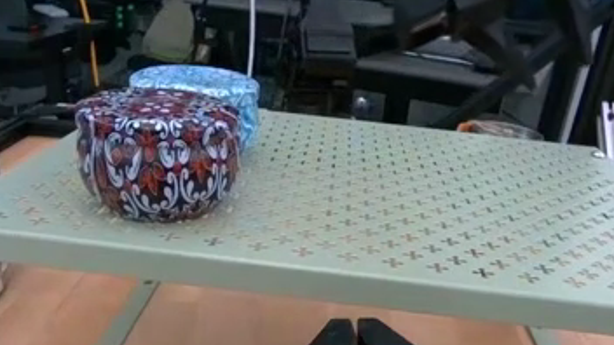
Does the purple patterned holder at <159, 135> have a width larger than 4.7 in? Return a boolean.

false

